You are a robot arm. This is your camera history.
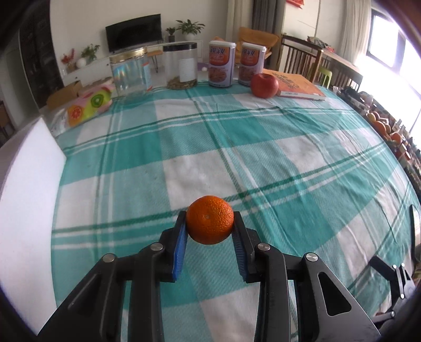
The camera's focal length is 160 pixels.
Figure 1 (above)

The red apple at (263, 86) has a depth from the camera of 31cm.
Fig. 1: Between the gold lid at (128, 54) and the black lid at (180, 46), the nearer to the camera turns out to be the gold lid.
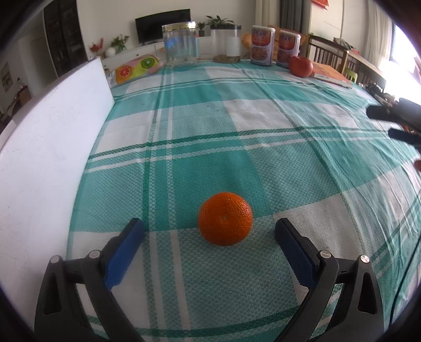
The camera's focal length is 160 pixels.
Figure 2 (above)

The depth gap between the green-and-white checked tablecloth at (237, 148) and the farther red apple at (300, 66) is 13cm.
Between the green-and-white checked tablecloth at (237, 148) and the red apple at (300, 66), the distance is 34cm.
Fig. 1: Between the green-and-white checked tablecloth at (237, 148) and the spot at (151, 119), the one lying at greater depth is the spot at (151, 119).
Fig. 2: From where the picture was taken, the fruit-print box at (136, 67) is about 30cm away.
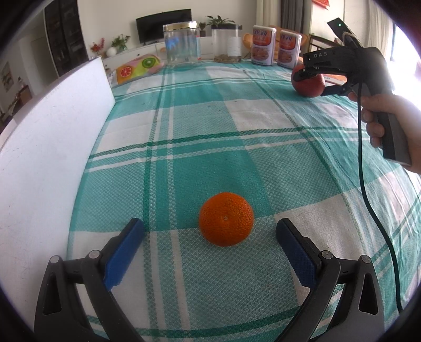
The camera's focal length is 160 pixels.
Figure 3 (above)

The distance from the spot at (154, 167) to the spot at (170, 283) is 10cm.
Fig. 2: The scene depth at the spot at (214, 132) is 18cm.
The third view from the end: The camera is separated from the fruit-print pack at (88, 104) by 27cm.
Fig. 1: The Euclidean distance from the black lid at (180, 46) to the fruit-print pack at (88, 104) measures 25cm.
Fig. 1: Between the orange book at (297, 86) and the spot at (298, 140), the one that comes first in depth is the spot at (298, 140).
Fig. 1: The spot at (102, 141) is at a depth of 24cm.
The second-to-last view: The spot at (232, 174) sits 14cm from the camera.
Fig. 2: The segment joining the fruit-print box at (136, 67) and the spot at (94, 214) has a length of 35cm.
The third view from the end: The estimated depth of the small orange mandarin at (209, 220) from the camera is 10cm.
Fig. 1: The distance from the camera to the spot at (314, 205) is 18cm.
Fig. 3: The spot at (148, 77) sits 31cm from the camera.
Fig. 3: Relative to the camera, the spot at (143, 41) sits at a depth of 179cm.
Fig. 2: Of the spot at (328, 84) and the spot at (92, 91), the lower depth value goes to the spot at (92, 91).
